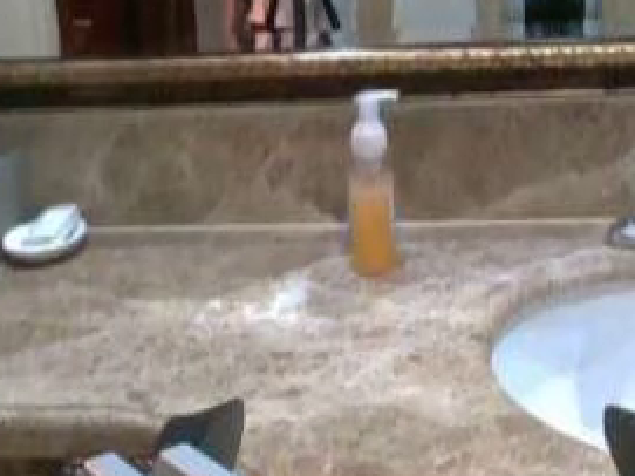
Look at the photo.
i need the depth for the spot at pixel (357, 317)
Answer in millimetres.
roughly 764 mm
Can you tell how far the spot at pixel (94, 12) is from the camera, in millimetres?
roughly 2289 mm
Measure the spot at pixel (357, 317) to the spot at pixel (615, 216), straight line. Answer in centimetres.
roughly 35.2 cm
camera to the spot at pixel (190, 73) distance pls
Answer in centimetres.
roughly 93.9 cm
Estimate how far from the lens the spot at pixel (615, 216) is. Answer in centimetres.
roughly 89.1 cm
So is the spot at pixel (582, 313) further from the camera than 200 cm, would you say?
no
